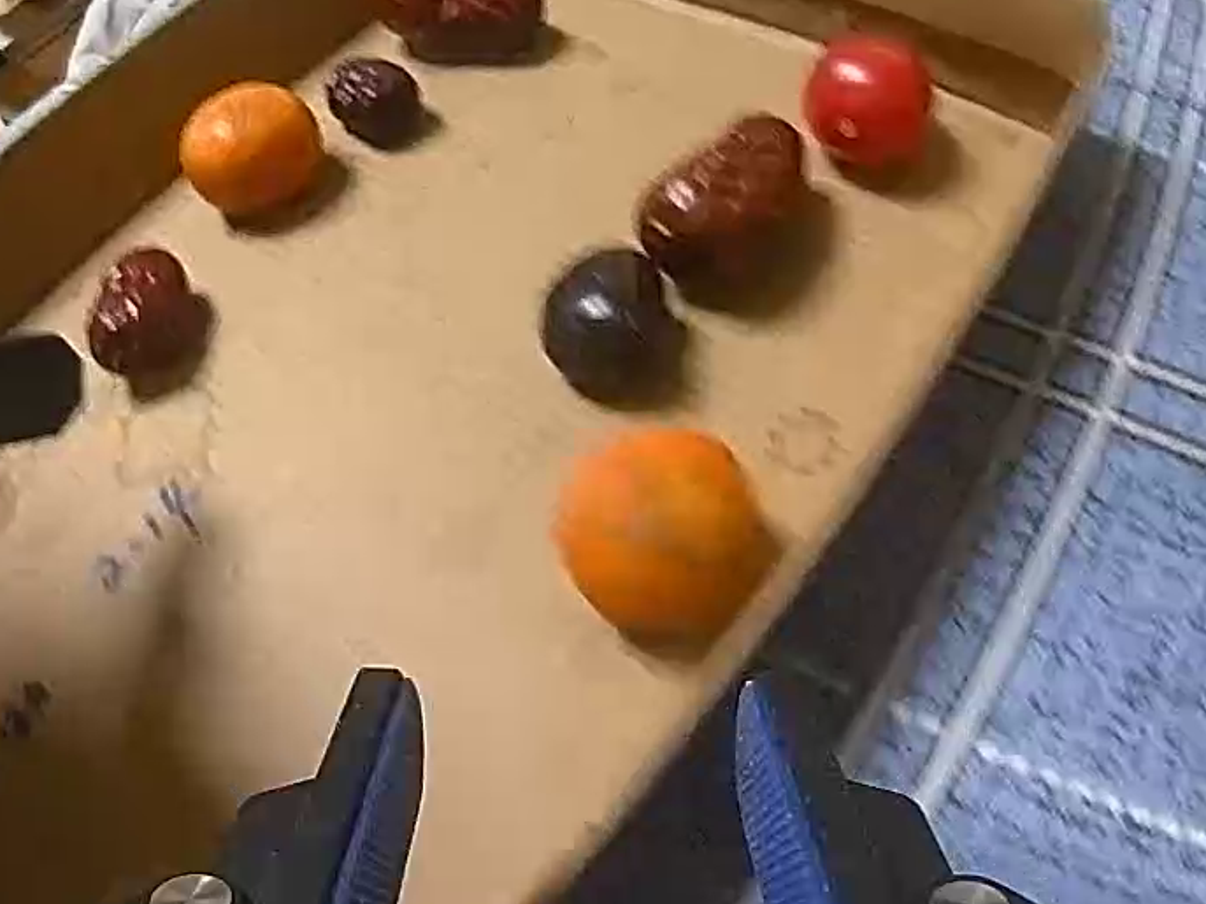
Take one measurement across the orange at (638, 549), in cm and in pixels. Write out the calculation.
Physical span ≈ 3.0 cm
Edges: (575, 582), (752, 493)
Span in pixels = sqrt((752 - 575)^2 + (582 - 493)^2) = 198 px
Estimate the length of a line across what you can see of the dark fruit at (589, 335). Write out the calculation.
Physical span ≈ 2.4 cm
Edges: (546, 353), (668, 304)
Span in pixels = sqrt((668 - 546)^2 + (353 - 304)^2) = 131 px
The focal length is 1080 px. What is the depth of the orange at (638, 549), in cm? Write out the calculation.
Depth = focal length * physical span / span in pixels = 1080 * 3.0 / 198 = 16.4 cm
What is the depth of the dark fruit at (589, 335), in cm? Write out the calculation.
Depth = focal length * physical span / span in pixels = 1080 * 2.4 / 131 = 19.8 cm
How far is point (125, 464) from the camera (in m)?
0.21
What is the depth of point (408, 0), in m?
0.26
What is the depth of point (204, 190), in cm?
23.5
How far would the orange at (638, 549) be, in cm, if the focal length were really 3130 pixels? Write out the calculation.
Depth = focal length * physical span / span in pixels = 3130 * 3.0 / 198 = 47.4 cm
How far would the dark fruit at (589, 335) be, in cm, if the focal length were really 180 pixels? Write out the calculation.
Depth = focal length * physical span / span in pixels = 180 * 2.4 / 131 = 3.3 cm
